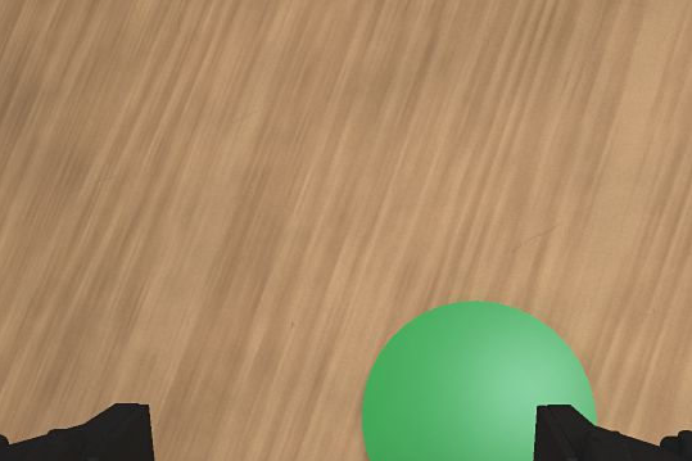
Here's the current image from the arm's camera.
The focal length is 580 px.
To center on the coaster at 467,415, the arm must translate right.
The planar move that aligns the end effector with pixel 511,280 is six centimetres to the right and one centimetre up.
